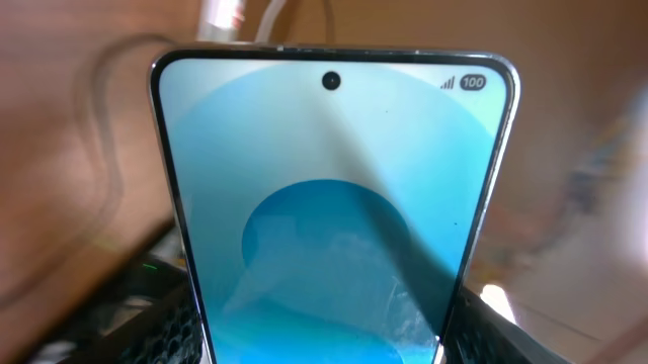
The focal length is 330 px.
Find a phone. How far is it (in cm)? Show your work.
Location: (331, 146)
Edge pixels: (174, 204), (486, 204)
Apparent span = 486 − 174 = 312 px
Real span ≈ 7.0 cm
Depth = focal length × real span ÷ apparent span = 330 × 7.0 ÷ 312 = 7.4 cm
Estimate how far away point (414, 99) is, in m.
0.064
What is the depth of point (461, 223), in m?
0.075
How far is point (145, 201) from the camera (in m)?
0.478
